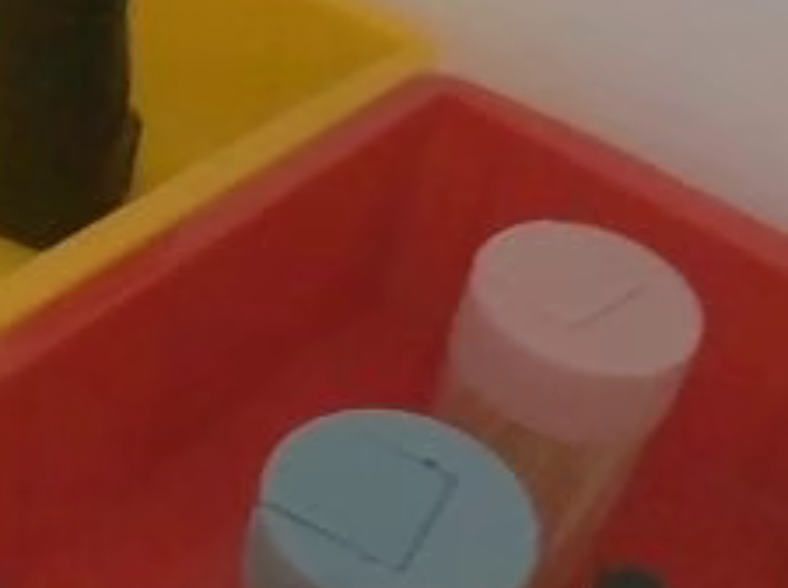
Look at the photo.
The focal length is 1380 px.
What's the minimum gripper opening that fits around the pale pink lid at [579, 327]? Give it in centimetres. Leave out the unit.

4.6

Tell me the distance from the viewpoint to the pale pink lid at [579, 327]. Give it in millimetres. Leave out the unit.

280

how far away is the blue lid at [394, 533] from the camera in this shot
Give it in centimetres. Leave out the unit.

23.0

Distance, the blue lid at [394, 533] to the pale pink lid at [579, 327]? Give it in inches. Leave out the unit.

3.0

